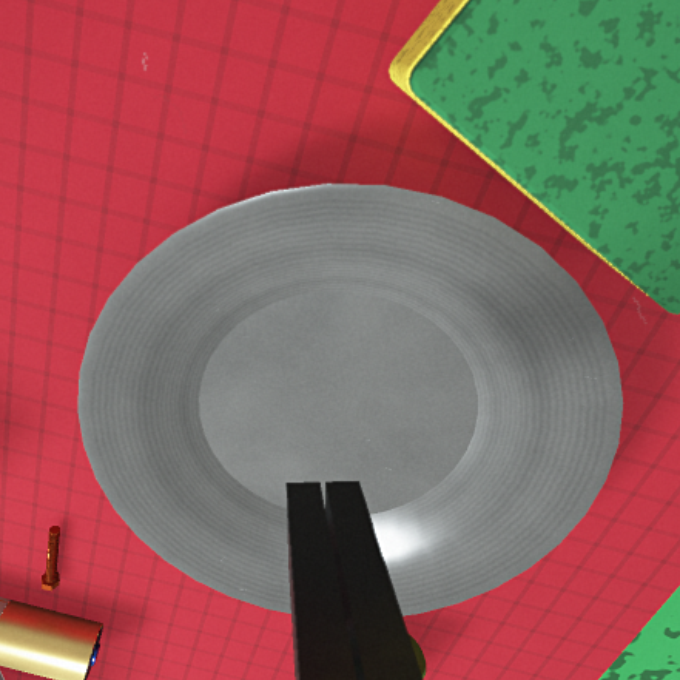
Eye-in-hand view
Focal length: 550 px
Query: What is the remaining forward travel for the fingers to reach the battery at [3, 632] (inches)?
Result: 2.7 inches.
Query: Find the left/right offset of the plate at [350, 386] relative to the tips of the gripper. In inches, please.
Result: 0.5 inches to the right.
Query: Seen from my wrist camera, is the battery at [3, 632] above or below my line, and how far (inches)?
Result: 3.5 inches down.
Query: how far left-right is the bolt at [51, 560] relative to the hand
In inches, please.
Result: 3.6 inches to the left.
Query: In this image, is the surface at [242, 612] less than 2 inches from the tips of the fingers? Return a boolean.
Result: False
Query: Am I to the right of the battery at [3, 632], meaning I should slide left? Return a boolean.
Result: True
